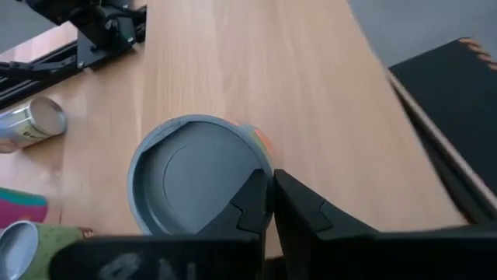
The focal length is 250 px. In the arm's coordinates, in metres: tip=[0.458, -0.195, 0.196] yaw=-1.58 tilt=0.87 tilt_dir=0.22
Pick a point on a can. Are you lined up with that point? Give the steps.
Can: at (194, 175)
Where the gripper would land if lowered vertically: (287, 208)
Offset right in the image ~ -0.035 m
Offset up in the image ~ 0.005 m
Image right, in the arm's axes = (cos(yaw), sin(yaw)) = (cos(-1.58), sin(-1.58)) = (-0.009, -1.000)
Image up, in the arm's axes = (-sin(yaw), cos(yaw)) = (1.000, -0.009)
Move = offset right * image right + offset up * image up = -0.035 * (-0.009, -1.000) + 0.005 * (1.000, -0.009) = (0.005, 0.035) m
Target = tip + move = (0.458, -0.195) + (0.005, 0.035) = (0.463, -0.160) m
Distance to move = sqrt(0.005**2 + 0.035**2) = 0.035 m
Lined up (within 0.02 m)? 0.035 >= 0.02, so no
